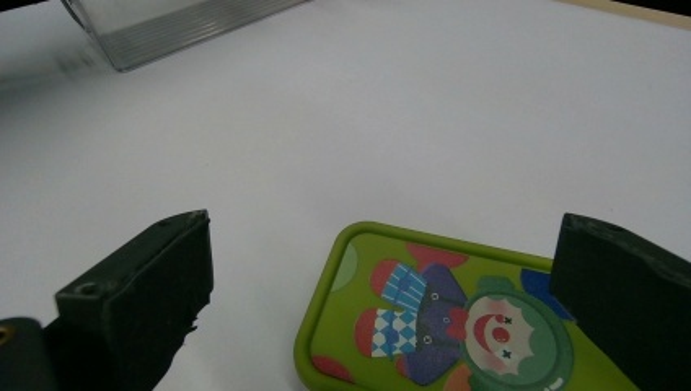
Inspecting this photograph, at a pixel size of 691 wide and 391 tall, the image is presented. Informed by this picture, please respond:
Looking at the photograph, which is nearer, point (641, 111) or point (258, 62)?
point (641, 111)

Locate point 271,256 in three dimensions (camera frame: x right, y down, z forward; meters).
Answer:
(-0.036, 0.030, 0.172)

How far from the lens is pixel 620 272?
0.07m

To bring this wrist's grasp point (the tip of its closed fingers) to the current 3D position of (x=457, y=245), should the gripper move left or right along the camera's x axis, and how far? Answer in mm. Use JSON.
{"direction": "right", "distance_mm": 41}

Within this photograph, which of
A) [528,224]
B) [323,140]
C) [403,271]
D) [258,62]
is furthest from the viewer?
[258,62]

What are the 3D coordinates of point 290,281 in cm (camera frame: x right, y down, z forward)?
(-2.5, 3.9, 16.2)

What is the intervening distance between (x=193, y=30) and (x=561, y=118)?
1.092 feet

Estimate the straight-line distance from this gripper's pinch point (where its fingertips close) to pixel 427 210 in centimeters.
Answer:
8.0

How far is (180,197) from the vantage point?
0.20 m

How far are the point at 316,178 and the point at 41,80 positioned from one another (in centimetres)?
28.7

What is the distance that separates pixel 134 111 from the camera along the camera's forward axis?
0.27 meters

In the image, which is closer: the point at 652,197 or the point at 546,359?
the point at 546,359

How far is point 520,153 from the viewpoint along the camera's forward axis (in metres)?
0.21

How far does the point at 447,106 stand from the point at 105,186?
0.741 ft

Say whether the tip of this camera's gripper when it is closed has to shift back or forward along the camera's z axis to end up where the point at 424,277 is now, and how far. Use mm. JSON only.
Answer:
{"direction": "forward", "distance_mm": 35}

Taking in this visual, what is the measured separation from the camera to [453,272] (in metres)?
0.15

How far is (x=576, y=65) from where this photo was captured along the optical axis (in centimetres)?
27.3

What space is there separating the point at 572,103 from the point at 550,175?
0.258 feet

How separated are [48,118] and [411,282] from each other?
297mm

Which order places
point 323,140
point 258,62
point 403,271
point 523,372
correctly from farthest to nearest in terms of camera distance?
point 258,62
point 323,140
point 403,271
point 523,372

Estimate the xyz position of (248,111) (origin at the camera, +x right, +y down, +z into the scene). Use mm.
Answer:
(-70, -60, 255)

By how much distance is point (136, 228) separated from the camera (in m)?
0.19

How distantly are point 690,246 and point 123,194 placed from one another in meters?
0.29

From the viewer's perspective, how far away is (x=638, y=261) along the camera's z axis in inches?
2.67

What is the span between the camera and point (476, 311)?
13.7 centimetres

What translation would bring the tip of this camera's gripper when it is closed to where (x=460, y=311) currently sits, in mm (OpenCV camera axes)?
(36, 39, 25)
